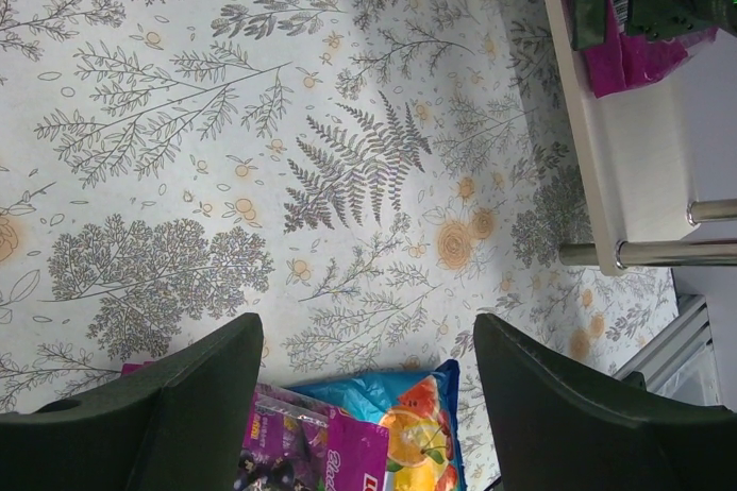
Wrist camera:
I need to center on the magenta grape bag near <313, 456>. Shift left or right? Left, no doubt.
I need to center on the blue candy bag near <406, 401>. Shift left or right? Right, no doubt.
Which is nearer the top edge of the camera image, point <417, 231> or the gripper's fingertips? Point <417, 231> is nearer the top of the camera image than the gripper's fingertips.
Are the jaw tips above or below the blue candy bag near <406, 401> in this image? The jaw tips appear above the blue candy bag near <406, 401> in the image.
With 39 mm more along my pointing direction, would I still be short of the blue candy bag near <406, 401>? Yes.
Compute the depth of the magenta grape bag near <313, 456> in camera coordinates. Roughly 263 mm from the viewpoint.
